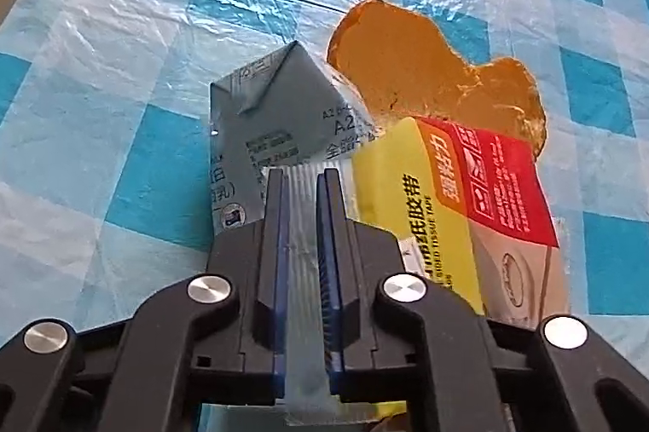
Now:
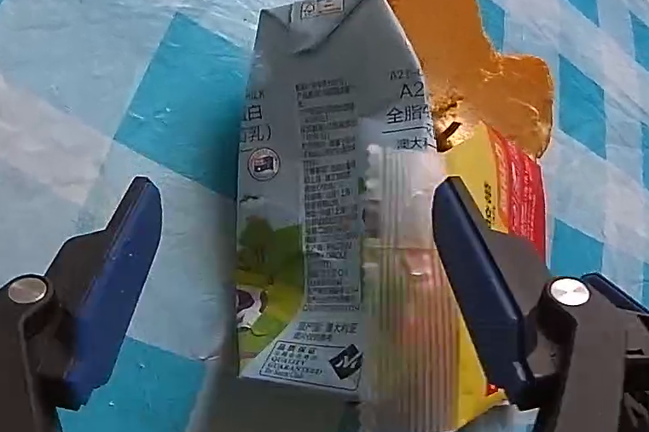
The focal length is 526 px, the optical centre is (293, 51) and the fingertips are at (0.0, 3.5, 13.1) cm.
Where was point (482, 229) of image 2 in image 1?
[338, 224]
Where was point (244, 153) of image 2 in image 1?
[216, 212]
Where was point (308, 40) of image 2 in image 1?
[246, 101]
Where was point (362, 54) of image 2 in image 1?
[294, 102]
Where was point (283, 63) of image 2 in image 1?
[232, 126]
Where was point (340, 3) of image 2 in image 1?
[269, 62]
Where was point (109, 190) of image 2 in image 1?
[106, 263]
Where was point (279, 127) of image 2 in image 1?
[240, 183]
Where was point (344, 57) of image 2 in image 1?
[280, 108]
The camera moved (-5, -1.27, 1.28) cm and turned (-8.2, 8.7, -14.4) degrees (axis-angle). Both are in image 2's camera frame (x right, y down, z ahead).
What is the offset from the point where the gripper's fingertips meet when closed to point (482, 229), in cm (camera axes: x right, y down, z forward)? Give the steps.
In image 1: (338, 224)
Lens distortion: significant, but it mostly cancels in the depth
With the camera's turn undone = (338, 224) rotated by (8.2, -8.7, 14.4) degrees = (225, 141)
Shift in x = 225 - 482 = -257 px
Pixels from centre = 225 - 293 = -68 px
Depth = (focal length * move right - pixels from centre * move ahead) / shift = (526 * (-5) - (-68) * 1.28) / (-257) = (-2630 - (-87.04)) / (-257) = -2542.96 / (-257) = 9.9 cm
Right of the camera ~ 3.9 cm
Down from the camera ~ 3.7 cm
Offset = (right, down, depth) - fingertips = (3.9, 3.7, 9.9) - (0.0, 3.5, 13.1) = (3.9, 0.2, -3.2) cm
Would closing now pinch that exact spot? maybe
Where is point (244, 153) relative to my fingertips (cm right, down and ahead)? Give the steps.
In image 1: (216, 212)
Lens distortion: small
With the camera's turn undone = (216, 212) rotated by (8.2, -8.7, 14.4) degrees = (107, 104)
Shift in x = 107 - 244 = -137 px
Pixels from centre = 107 - 293 = -186 px
Depth = (focal length * move right - pixels from centre * move ahead) / shift = (526 * (-5) - (-186) * 1.28) / (-137) = (-2630 - (-238.08)) / (-137) = -2391.92 / (-137) = 17.5 cm
Right of the camera = (x - centre x) * depth / focal length = (244 - 293) * 17.5 / 526 = -1.6 cm
Down from the camera = (y - centre y) * depth / focal length = (153 - 51) * 17.5 / 526 = 3.4 cm
Offset = (right, down, depth) - fingertips = (-1.6, 3.4, 17.5) - (0.0, 3.5, 13.1) = (-1.6, -0.1, 4.4) cm
Would closing now pinch that exact spot? no
